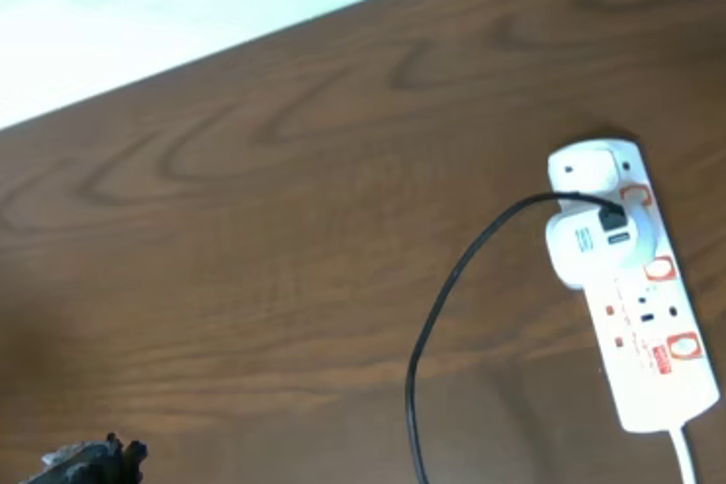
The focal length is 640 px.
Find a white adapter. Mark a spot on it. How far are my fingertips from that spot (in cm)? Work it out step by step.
Where the fingertips would meet: at (429, 475), depth ≈ 9.5 cm
White adapter: at (613, 253), depth ≈ 41.7 cm
Forward = object depth - fingertip depth = 41.7 - 9.5 = 32.2 cm
Right of the fingertips ≈ 12.0 cm
Down from the fingertips ≈ -2.7 cm
Distance = √(forward² + right² + down²) = √(32.2² + 12.0² + (-2.7)²) = 34.5 cm
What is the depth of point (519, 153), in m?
0.513
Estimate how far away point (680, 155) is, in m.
0.479
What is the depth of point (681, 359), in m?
0.419
